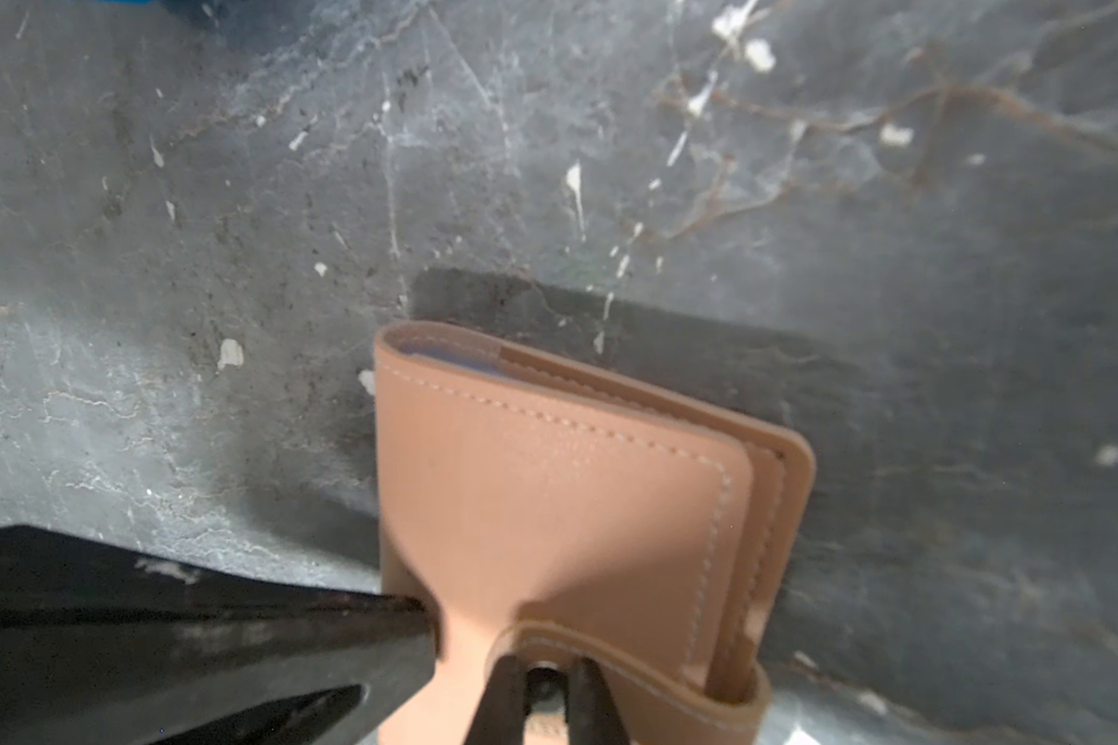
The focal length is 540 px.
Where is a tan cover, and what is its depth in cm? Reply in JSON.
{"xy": [589, 506], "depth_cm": 8.7}
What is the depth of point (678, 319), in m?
0.091
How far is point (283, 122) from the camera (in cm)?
11.9
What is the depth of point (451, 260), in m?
0.108
